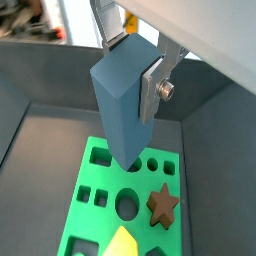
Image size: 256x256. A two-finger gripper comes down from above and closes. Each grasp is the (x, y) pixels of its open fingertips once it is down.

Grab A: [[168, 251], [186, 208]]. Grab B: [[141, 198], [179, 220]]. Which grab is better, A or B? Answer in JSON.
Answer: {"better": "B", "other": "slips"}

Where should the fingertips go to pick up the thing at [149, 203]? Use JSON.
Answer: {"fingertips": [[146, 191], [176, 228]]}

